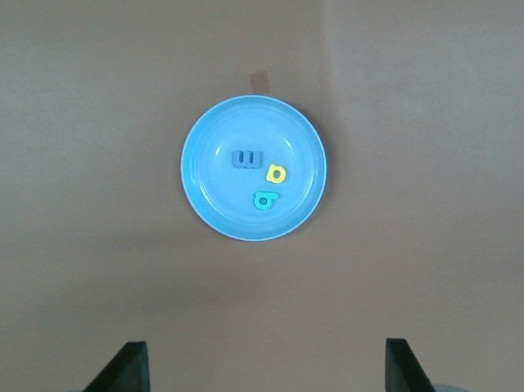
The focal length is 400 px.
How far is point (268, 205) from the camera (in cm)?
56.4
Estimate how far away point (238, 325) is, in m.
0.594
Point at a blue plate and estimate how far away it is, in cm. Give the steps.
Position in the image: (253, 159)
Edge pixels: (202, 116), (305, 219)
Span in pixels = √((305 − 202)² + (219 − 116)²) = 146 px
Actual span ≈ 19.7 cm
Depth = focal length × actual span / span in pixels = 400 × 19.7 / 146 = 54.0 cm
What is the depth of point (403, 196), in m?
0.570
